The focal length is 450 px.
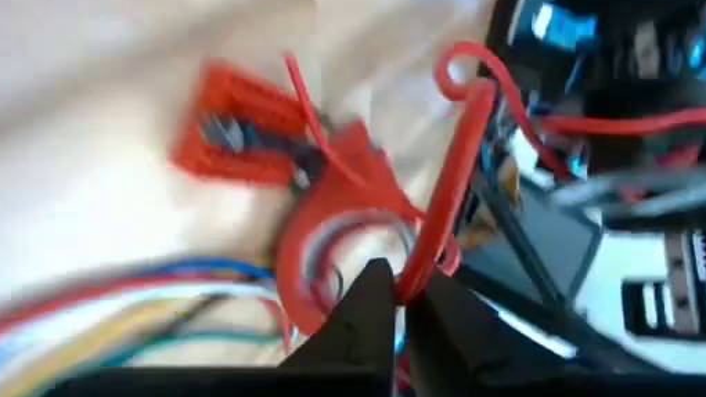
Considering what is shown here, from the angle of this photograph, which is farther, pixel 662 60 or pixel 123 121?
pixel 662 60

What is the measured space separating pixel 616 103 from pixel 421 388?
0.782ft

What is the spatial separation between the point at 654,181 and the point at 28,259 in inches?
10.20

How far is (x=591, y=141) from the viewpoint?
21.3cm

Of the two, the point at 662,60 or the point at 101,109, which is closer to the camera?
the point at 101,109

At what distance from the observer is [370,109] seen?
31.2 cm

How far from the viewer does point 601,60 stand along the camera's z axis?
0.273 metres

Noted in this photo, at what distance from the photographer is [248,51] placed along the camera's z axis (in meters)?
0.187

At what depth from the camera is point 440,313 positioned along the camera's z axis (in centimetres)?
7.2

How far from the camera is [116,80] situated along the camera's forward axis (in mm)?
142

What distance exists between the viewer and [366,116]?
31.0 cm

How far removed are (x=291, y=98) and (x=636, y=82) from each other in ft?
0.638

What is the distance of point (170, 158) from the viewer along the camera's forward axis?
0.577 ft

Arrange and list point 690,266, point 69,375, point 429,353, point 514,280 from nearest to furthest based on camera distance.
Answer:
point 429,353
point 69,375
point 690,266
point 514,280

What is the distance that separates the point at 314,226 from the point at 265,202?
0.033 metres

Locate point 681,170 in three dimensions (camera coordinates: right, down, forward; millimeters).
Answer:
(154, -13, 210)

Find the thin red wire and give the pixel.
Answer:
(456, 183)

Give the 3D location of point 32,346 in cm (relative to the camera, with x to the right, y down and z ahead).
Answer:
(-11.6, 5.3, 15.8)
